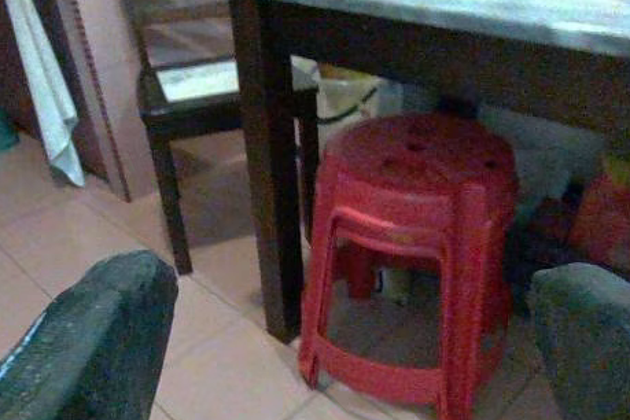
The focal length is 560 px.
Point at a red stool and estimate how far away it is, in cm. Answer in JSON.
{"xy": [419, 190], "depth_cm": 75.3}
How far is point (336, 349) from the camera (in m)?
0.920
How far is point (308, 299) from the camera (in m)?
0.948
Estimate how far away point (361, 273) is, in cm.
119.0
